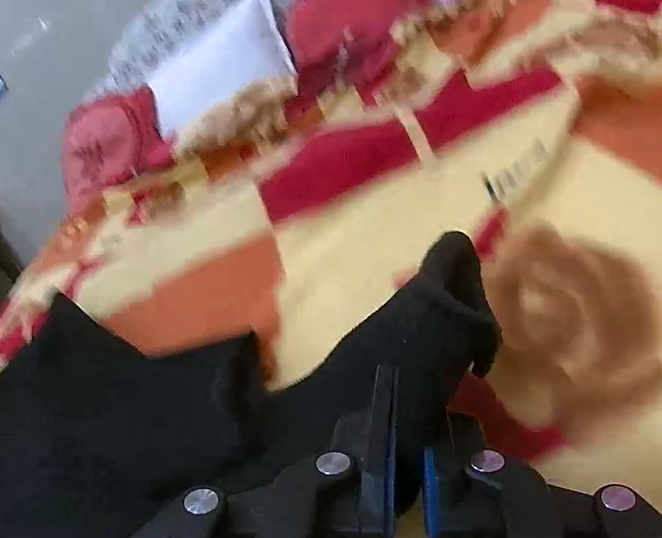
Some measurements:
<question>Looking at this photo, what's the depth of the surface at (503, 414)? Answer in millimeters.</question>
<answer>Approximately 164 millimeters.</answer>
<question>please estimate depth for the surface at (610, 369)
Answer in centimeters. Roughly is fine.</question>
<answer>15 centimeters.</answer>
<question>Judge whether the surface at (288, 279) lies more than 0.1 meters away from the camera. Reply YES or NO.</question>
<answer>YES</answer>
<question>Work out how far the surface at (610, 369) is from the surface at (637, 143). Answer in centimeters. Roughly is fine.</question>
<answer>Best guess: 16 centimeters.</answer>
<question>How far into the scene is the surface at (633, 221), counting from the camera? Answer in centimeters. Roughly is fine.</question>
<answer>It's roughly 18 centimeters from the lens.</answer>
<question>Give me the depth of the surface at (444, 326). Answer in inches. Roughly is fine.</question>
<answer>5 inches.</answer>
